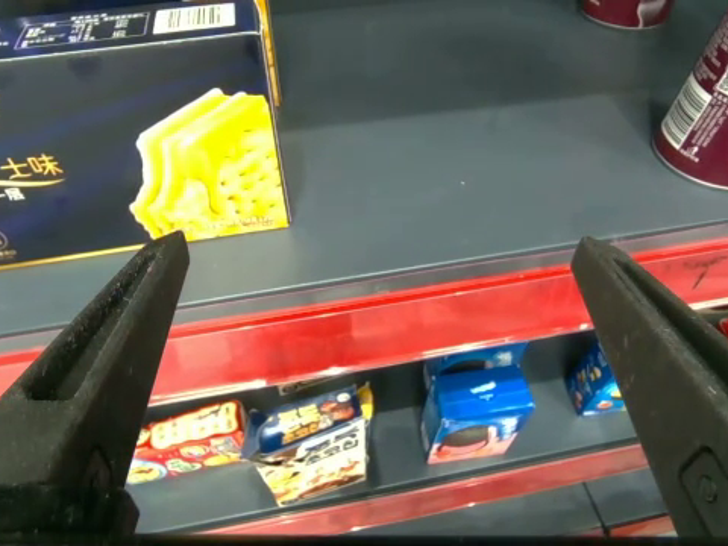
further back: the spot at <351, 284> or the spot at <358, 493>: spot at <358, 493>
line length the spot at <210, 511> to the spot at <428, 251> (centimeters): 46.0
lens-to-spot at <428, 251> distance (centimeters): 25.5
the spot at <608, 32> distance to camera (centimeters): 39.2
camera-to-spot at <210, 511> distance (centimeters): 55.2
